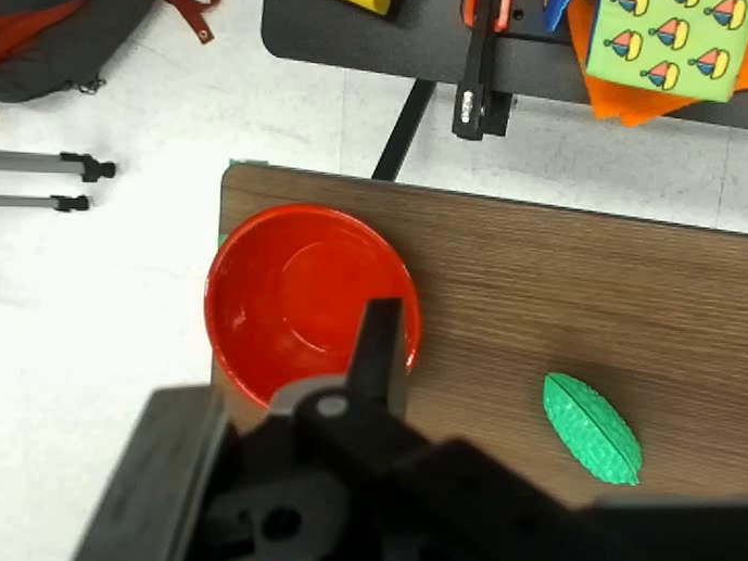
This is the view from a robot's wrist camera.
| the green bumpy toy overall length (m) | 0.099 |
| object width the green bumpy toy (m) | 0.044 |
